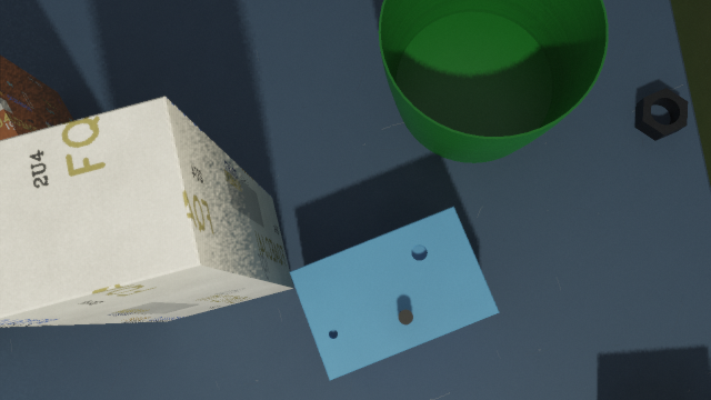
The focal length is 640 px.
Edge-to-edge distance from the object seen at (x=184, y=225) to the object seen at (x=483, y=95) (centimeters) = 8.7
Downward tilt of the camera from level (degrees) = 79
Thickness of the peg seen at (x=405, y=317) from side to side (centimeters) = 0.7
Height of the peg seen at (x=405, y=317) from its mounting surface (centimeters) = 1.1
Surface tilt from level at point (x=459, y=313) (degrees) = 0
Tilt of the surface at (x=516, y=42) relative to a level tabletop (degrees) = 0
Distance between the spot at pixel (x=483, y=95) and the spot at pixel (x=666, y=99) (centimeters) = 10.9
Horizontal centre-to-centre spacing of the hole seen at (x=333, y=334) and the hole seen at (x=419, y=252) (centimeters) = 6.0
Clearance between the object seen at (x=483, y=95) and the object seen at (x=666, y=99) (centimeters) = 5.1
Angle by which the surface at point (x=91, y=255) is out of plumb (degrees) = 90
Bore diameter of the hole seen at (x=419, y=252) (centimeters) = 0.8
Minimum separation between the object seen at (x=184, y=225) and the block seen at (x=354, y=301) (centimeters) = 0.9
